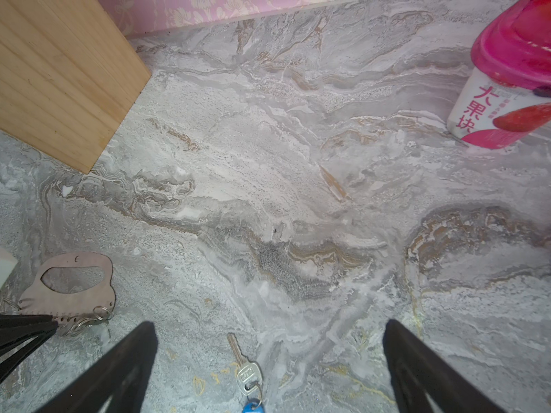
How should the TCP move, along its own three axes, to reach the silvery key at (249, 373) in cm? Digits only. Count left and down and forward as positive.
Answer: (+1.6, +15.9, +7.2)
